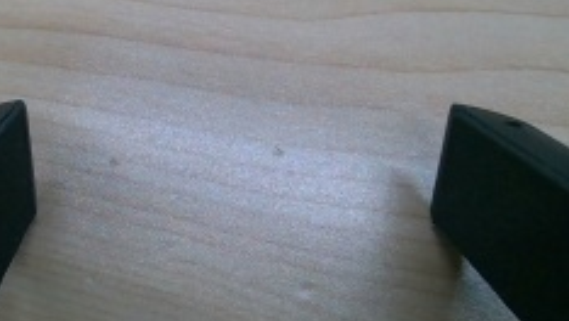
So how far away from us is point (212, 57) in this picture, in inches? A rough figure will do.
5 inches
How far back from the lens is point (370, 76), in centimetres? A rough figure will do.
12 centimetres
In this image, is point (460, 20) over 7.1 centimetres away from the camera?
yep
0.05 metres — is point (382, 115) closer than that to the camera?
nope
